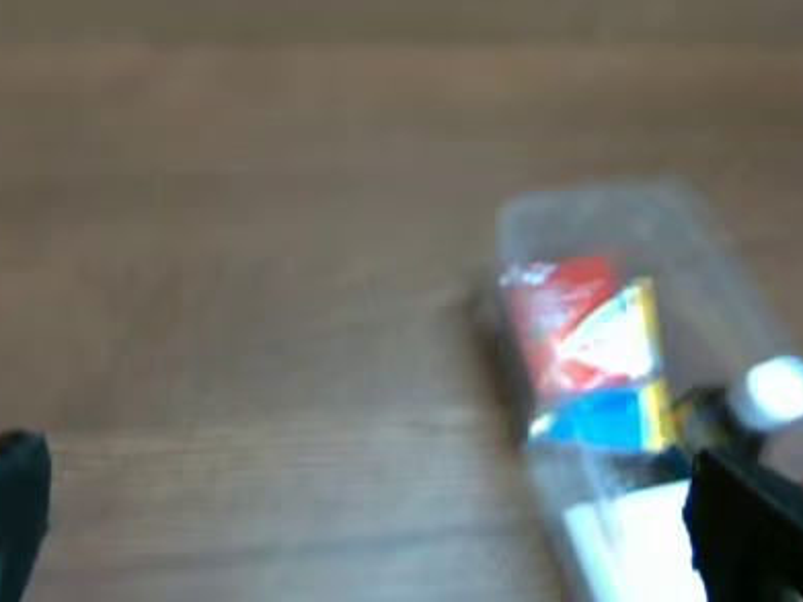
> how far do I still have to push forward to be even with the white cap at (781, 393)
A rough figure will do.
Still 19 centimetres.
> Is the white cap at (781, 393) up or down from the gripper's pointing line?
Shift down.
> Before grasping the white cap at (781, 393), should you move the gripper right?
yep
